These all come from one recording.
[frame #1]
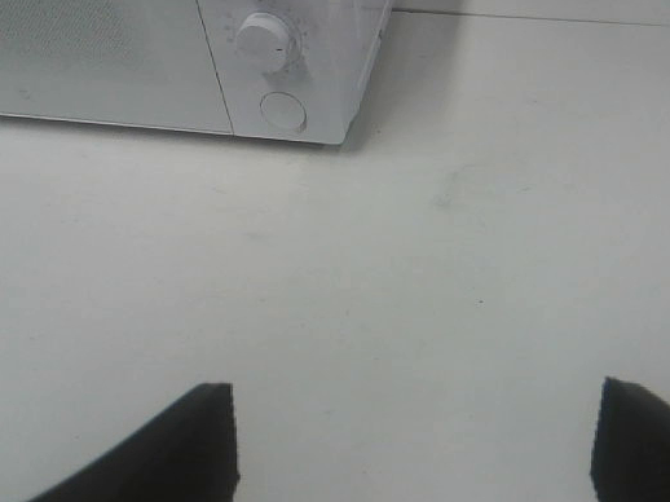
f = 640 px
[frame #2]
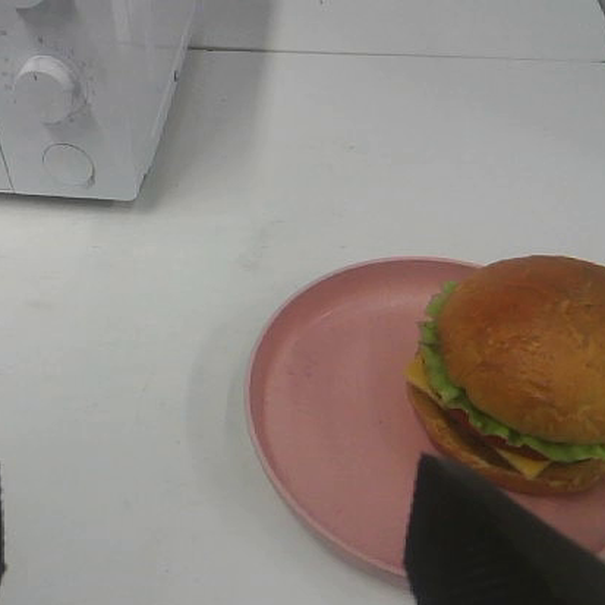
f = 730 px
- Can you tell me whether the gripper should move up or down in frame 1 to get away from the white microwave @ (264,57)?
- down
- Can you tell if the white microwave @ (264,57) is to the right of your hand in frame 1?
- nope
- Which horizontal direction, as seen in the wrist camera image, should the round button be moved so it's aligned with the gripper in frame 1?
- right
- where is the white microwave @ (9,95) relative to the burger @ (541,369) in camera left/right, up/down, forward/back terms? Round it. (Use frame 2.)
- left 11 inches, up 7 inches, forward 6 inches
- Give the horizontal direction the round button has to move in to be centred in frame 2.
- right
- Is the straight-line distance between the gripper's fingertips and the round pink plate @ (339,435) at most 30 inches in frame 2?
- yep
